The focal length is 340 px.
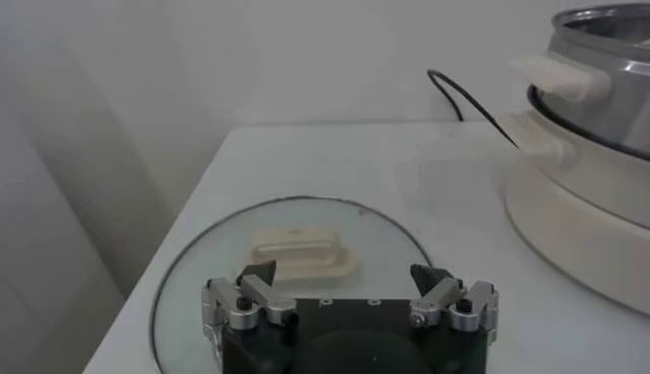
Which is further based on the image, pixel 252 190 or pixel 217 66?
pixel 217 66

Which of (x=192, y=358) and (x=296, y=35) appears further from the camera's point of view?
(x=296, y=35)

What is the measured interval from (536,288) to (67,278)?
29.79 inches

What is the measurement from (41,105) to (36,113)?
2.4cm

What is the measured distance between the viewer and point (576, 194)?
31.0cm

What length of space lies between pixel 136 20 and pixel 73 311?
54.8 cm

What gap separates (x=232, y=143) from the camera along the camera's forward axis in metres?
0.60

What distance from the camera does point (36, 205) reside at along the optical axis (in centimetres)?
55.8

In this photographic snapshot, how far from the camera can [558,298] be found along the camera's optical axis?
32.1cm

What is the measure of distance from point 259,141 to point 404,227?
1.040ft

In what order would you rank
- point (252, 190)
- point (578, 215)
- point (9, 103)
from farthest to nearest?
point (9, 103)
point (252, 190)
point (578, 215)

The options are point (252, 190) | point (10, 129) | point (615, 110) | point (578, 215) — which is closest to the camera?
point (615, 110)

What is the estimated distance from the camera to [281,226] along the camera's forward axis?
0.41 m

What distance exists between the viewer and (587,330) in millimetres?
293

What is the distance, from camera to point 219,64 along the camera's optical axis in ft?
1.94

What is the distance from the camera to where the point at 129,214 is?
0.77m

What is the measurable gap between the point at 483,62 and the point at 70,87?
29.59 inches

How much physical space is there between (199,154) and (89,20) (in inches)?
11.13

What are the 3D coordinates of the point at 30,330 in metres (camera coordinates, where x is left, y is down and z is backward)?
(0.496, 0.238, -0.555)

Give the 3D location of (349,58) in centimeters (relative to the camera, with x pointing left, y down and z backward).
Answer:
(-4.0, -22.8, -58.6)

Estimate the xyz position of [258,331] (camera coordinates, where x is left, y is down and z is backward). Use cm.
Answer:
(3.0, 6.3, -14.6)

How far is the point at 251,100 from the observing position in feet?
2.05

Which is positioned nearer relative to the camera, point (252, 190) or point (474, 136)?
point (252, 190)
